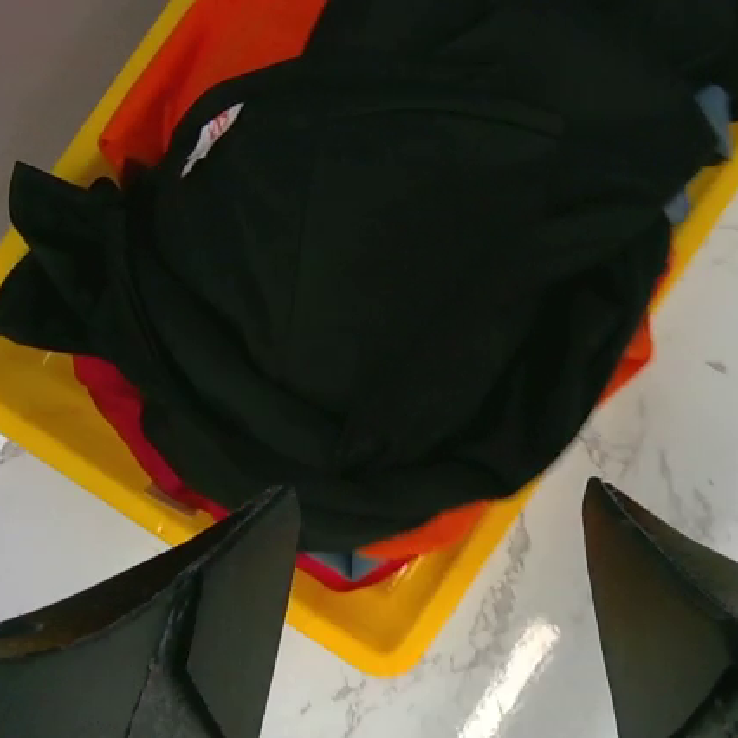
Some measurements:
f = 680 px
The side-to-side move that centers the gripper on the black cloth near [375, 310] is 2.0 centimetres left.
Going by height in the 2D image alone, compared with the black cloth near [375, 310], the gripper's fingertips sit lower.
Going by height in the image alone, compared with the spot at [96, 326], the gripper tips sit lower.
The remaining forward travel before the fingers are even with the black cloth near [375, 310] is 8.5 centimetres.
